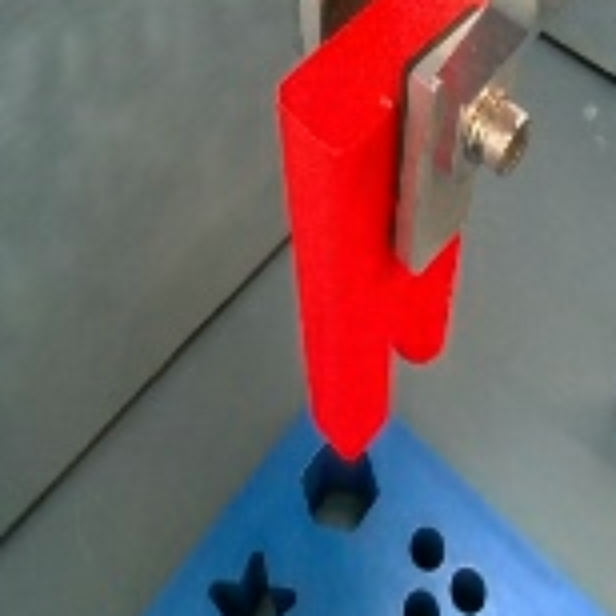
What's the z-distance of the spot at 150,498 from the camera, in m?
0.410 metres

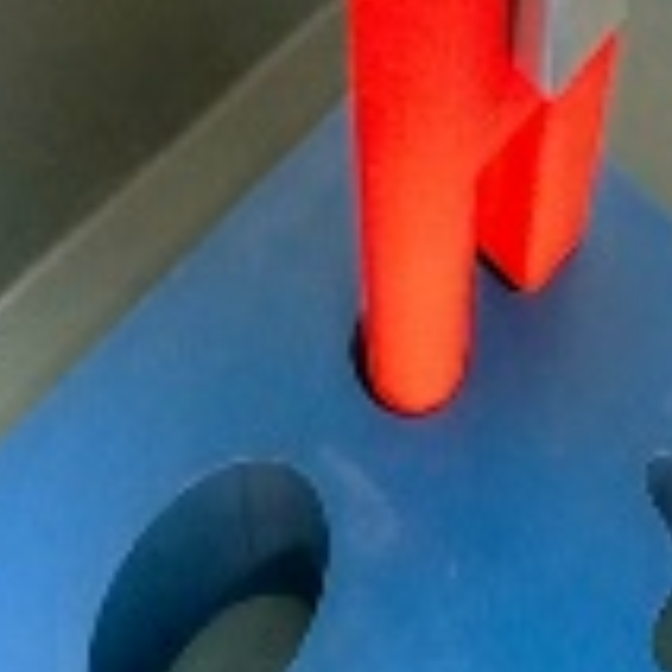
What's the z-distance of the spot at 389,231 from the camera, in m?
0.156 metres

